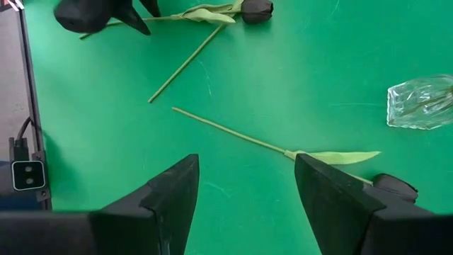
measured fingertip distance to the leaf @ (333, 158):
0.245 meters
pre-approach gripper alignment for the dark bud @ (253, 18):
0.031 meters right and 0.088 meters up
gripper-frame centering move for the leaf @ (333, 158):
0.135 meters right and 0.094 meters down
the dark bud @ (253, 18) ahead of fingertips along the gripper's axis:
0.291 meters
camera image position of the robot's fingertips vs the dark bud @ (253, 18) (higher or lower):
lower
